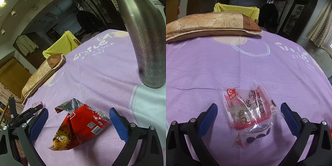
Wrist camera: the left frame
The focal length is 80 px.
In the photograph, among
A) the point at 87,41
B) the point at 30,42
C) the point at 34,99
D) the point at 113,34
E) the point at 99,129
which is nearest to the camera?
the point at 99,129

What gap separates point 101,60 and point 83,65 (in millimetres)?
92

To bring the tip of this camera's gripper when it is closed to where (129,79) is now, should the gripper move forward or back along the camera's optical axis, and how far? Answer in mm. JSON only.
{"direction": "forward", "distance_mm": 28}

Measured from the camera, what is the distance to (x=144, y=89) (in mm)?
115

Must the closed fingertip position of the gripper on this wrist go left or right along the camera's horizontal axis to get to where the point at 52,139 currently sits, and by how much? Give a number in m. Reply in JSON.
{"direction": "left", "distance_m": 0.079}

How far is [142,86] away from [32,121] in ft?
0.615

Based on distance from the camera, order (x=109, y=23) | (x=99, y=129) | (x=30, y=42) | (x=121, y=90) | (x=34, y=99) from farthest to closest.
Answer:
(x=30, y=42) > (x=109, y=23) > (x=34, y=99) > (x=121, y=90) > (x=99, y=129)

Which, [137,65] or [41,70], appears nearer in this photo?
[137,65]

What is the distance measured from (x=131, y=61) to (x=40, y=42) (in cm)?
325.4

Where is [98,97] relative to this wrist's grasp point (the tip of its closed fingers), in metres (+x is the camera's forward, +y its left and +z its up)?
(0.050, -0.040, 0.010)

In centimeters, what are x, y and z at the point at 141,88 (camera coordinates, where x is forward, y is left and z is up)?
(12.0, -11.4, -0.9)

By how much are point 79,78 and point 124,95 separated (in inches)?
6.91

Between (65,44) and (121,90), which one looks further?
(65,44)

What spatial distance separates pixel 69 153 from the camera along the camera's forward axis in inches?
4.53

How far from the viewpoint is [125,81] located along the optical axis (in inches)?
6.19

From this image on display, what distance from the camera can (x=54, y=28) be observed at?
12.174 ft

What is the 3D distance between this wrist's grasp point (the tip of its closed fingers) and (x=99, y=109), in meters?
0.050

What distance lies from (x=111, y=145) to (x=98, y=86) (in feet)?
0.460

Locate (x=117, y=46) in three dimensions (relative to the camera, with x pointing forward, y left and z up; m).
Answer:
(0.281, -0.143, 0.155)

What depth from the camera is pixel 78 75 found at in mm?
308

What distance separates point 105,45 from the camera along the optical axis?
1.140 feet

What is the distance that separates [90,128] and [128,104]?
80 mm

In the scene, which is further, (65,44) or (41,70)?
(65,44)

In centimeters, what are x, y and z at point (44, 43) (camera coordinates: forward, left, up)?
(270.7, 157.1, 168.9)

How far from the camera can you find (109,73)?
20.6 cm

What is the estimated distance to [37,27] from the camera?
2.442m

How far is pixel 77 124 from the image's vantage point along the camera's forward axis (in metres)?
0.099
